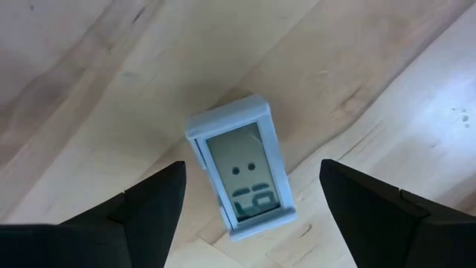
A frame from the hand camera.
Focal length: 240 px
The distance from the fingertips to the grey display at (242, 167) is 1 centimetre.
